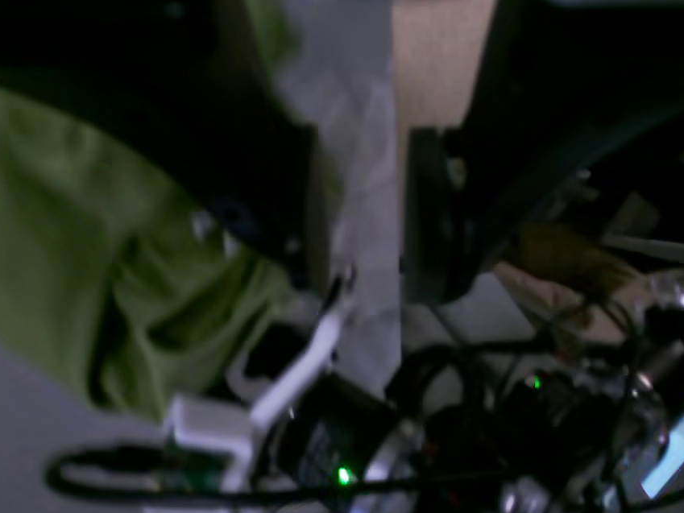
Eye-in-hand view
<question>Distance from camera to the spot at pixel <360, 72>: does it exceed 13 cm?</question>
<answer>yes</answer>
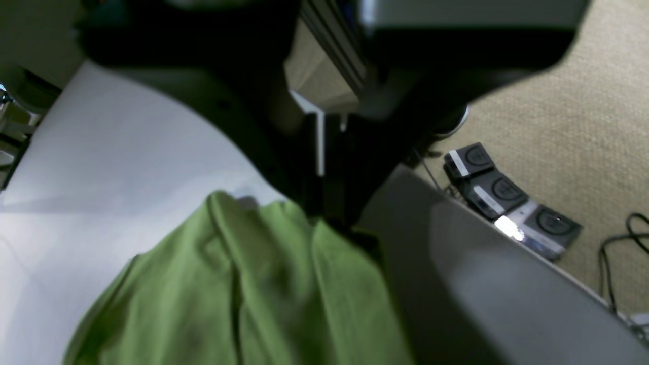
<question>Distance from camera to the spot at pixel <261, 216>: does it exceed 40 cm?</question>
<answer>no</answer>
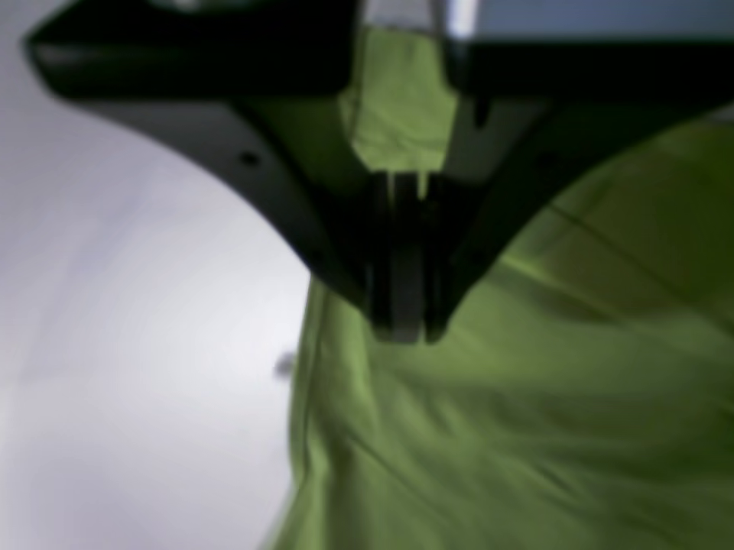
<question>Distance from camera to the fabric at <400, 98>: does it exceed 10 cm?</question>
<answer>yes</answer>
